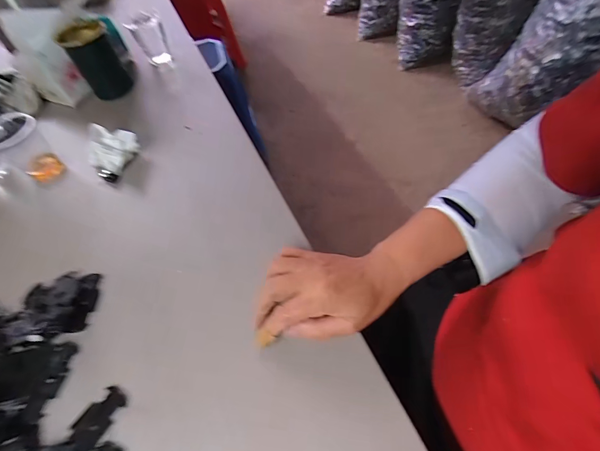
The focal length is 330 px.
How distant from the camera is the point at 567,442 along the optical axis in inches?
8.69

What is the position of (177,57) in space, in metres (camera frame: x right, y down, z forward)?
(-0.238, -0.327, 0.640)

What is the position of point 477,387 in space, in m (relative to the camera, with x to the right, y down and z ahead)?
(0.158, 0.144, 0.293)

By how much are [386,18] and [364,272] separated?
1.900 meters

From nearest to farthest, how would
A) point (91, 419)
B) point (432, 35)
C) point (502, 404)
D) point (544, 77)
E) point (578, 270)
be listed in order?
point (578, 270)
point (502, 404)
point (91, 419)
point (544, 77)
point (432, 35)

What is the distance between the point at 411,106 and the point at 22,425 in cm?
170.6

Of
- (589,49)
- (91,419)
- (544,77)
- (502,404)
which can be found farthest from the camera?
(544,77)

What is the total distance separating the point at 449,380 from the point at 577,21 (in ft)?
4.147

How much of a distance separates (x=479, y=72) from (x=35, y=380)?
1737 mm

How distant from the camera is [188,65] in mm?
629

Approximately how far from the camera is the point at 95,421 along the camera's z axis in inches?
11.40

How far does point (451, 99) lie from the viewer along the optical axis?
154.6 cm

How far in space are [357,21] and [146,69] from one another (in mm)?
1654

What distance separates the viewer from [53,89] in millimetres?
563

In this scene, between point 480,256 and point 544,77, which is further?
point 544,77

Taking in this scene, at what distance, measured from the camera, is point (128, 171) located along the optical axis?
47.1 centimetres

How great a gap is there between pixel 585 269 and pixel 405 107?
5.132 feet

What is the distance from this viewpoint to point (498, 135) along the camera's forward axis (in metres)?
1.363

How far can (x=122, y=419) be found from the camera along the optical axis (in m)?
0.289

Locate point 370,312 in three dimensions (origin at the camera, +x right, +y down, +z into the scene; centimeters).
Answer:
(6.4, 7.9, 29.9)

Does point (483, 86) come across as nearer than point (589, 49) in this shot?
No

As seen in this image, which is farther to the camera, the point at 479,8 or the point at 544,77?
the point at 479,8

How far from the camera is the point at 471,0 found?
128.7 centimetres
